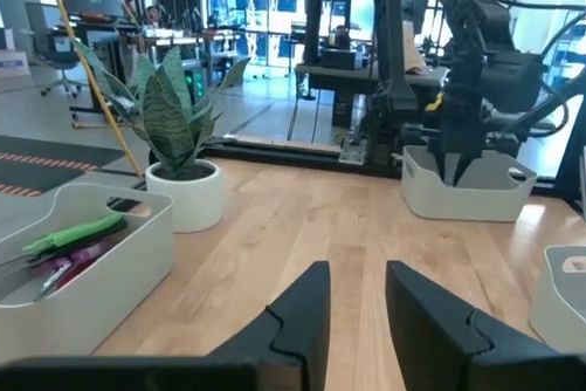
fingertips to the pencil bin at pixel 6,327, forward component along the gripper's axis only? Give it in centimeters. Leave out the unit.
=> 11.8
Camera view: the pencil bin at pixel 6,327 left or right of the gripper?
=> left
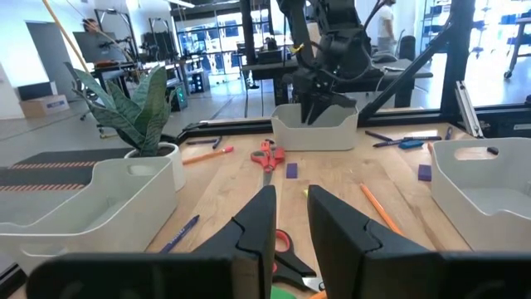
fingertips to the blue pen at pixel 187,228, forward component along the gripper's axis only? Give it in centimeters. Leave out the unit.
=> 22.7
Camera view: the blue pen at pixel 187,228 left or right of the gripper?
=> left
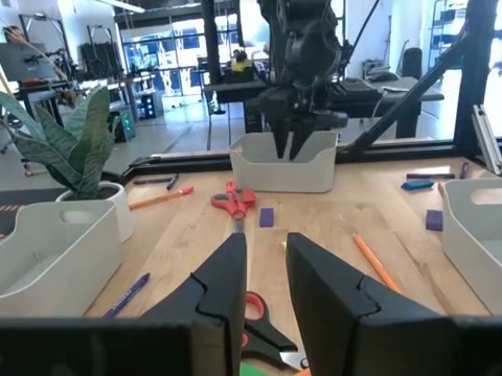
fingertips to the blue pen at pixel 122,302, forward component along the gripper's axis only? Give it in centimeters. Leave out the unit.
=> 20.5
Camera view: the orange pencil at pixel 383,273 left or right of the gripper?
=> right
